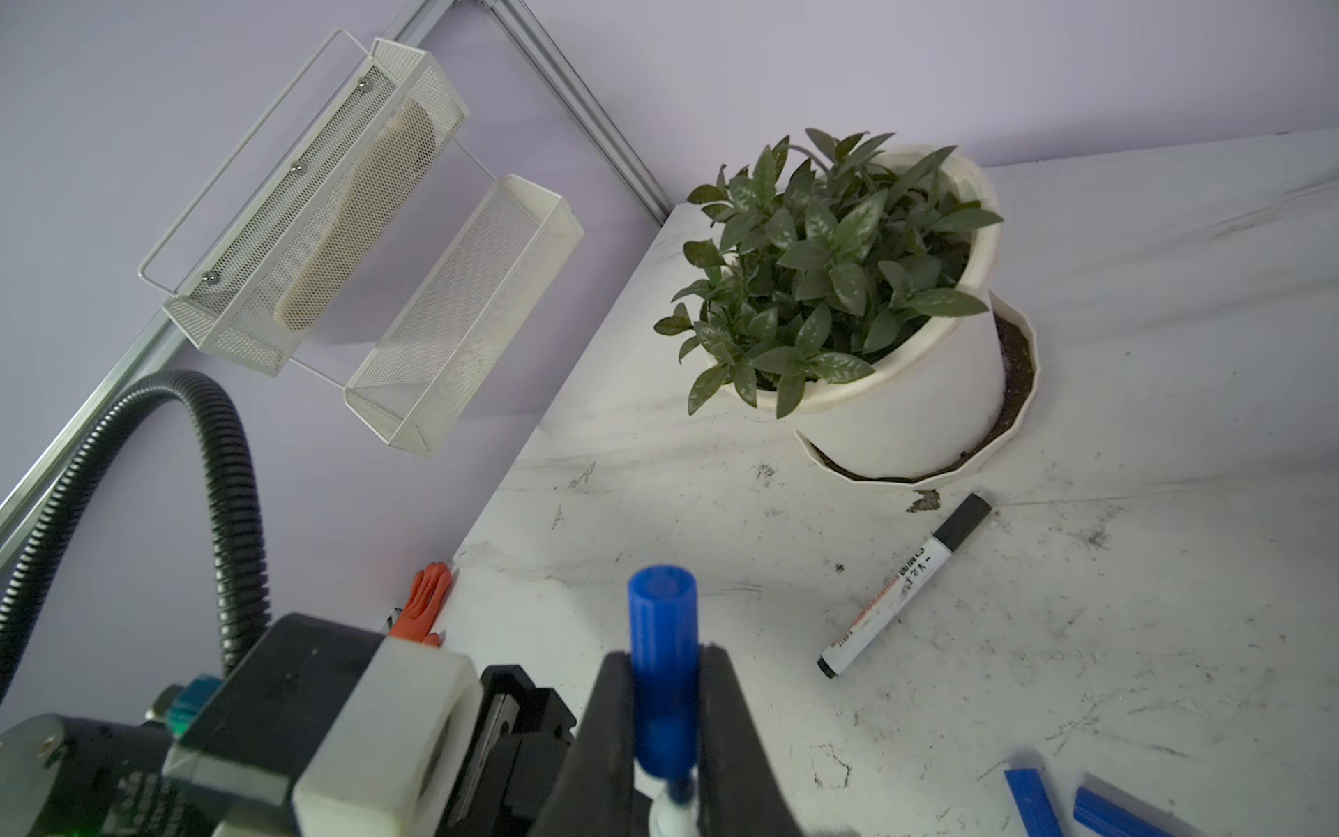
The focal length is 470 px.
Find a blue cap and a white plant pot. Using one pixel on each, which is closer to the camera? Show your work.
Blue cap: at (662, 588), depth ≈ 8.3 cm
White plant pot: at (899, 423), depth ≈ 26.0 cm
Comparison: 8.3 < 26.0
Answer: blue cap
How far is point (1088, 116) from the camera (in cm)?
33.3
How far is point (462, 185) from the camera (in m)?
0.613
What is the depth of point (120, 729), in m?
0.137
